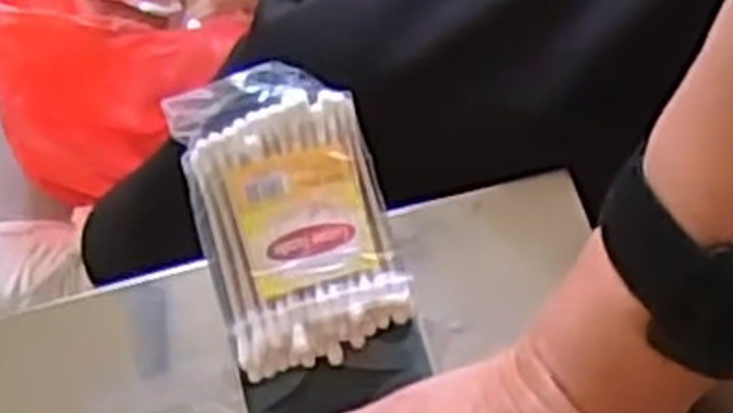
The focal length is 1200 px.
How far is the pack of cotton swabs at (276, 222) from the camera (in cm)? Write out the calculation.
Opposite edges: (249, 68), (336, 367)
True size ~ 10.2 cm
Size in pixels = sqrt((336 - 249)**2 + (367 - 68)**2) = 311 px
Distance from the camera = focal length * true size / size in pixels = 1200 * 10.2 / 311 = 39.4 cm
